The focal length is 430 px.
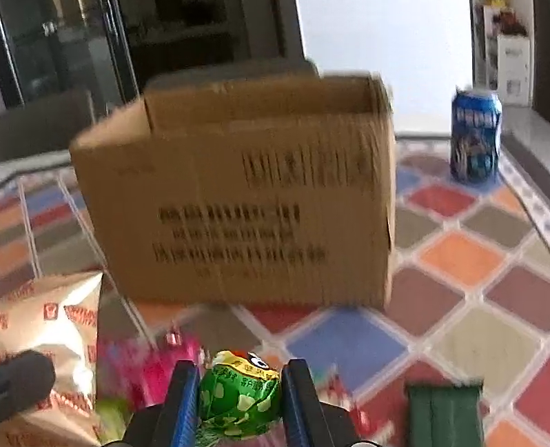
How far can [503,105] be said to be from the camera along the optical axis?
3110 mm

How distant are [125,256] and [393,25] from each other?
4.284 feet

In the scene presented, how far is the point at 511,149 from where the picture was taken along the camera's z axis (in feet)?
1.812

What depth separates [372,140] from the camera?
0.797ft

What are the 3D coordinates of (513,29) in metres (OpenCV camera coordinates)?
(2.013, -1.650, 2.895)

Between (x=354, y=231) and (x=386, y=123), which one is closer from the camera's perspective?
(x=386, y=123)

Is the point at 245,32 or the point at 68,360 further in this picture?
the point at 245,32

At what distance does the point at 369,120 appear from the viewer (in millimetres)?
239

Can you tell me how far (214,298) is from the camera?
1.109ft

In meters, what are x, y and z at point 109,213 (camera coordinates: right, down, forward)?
(-0.125, -0.009, 0.306)

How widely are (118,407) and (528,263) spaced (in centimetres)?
35.6

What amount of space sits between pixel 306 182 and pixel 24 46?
6.524ft

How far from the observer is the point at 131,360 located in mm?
278

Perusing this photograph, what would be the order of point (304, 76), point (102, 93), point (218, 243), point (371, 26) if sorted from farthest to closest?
point (102, 93), point (371, 26), point (304, 76), point (218, 243)

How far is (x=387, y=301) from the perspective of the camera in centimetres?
31.3

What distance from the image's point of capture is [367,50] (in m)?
1.356

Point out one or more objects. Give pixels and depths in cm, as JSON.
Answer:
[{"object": "green lollipop", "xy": [239, 393], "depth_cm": 9.8}]

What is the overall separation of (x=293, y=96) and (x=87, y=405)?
31.6cm
